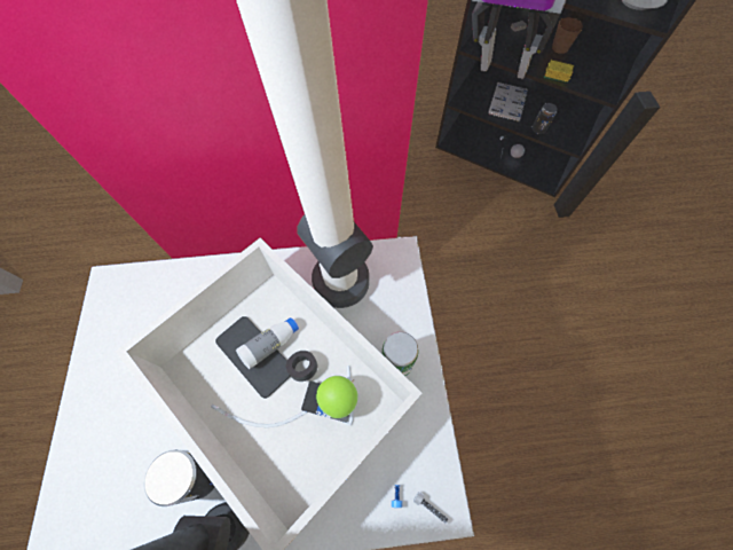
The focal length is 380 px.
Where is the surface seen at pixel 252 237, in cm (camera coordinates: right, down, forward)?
(-34.9, -11.4, 117.0)

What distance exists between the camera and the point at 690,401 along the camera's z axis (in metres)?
1.50

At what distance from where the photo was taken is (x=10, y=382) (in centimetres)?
153.7

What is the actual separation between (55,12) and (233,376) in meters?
0.64

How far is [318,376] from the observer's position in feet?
2.36

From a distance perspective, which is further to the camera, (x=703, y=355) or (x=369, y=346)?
(x=703, y=355)

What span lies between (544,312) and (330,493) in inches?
55.20

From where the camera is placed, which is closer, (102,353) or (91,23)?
(91,23)

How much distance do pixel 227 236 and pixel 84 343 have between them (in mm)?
489

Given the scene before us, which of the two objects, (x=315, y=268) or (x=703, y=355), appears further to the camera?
(x=703, y=355)

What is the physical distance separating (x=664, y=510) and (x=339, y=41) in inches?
69.96

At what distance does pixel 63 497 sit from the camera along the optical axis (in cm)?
63.7

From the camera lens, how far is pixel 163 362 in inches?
28.52

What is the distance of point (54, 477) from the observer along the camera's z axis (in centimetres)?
65.0

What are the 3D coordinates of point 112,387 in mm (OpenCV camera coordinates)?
(-475, 211, 714)

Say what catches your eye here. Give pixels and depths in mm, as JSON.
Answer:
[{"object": "phone", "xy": [262, 371], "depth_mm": 715}, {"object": "bottle", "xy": [267, 342], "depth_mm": 699}, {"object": "can", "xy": [175, 479], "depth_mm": 551}]

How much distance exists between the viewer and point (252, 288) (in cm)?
78.9

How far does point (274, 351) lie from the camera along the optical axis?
718 mm
